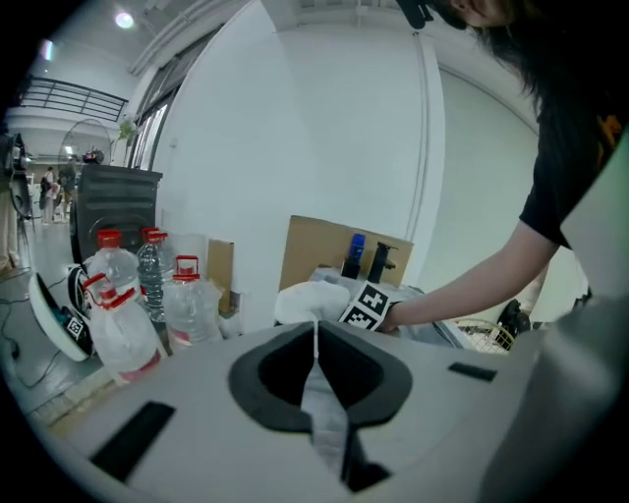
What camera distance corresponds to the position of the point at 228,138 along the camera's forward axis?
2.423 feet

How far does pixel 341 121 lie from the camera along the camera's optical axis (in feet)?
2.000

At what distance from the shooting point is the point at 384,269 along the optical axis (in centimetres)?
65.3

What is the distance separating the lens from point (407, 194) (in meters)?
0.610

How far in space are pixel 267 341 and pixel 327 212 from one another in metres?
0.670

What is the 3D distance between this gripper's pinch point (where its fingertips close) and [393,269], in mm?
643

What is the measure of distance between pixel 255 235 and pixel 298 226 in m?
0.266

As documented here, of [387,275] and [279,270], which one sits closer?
[387,275]

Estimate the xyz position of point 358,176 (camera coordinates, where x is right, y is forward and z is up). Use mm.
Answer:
(202, 643, 346)

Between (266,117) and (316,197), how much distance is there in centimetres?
60.3

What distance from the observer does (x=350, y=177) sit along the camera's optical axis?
2.136 ft

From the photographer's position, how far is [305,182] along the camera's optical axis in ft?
2.282

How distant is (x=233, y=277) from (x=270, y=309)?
1.040 ft

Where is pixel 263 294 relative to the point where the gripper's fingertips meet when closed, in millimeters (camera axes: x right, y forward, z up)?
(-317, 731, -216)

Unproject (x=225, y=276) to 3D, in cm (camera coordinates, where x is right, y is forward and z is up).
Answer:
(-56.6, 84.2, -17.1)

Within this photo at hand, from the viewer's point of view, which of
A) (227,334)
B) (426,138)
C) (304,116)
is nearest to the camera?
(426,138)

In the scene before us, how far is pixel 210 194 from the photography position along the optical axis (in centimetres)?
81.9

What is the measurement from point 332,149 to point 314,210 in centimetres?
32.0

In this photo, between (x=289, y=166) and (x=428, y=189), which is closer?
(x=428, y=189)

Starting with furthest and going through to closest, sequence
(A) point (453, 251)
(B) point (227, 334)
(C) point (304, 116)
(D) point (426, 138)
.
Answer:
(B) point (227, 334) → (A) point (453, 251) → (C) point (304, 116) → (D) point (426, 138)

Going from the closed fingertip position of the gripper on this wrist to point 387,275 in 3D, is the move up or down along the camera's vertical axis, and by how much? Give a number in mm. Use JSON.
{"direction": "down", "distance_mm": 70}

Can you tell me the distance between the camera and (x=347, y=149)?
63.1cm

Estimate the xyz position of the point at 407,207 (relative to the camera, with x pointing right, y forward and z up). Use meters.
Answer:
(0.434, 0.620, 0.197)

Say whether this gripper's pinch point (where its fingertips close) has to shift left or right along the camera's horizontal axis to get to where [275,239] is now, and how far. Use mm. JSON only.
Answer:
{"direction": "left", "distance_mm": 219}

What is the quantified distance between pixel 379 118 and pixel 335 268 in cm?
79.7

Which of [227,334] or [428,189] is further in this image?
[227,334]

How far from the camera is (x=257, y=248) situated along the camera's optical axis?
2.629 ft
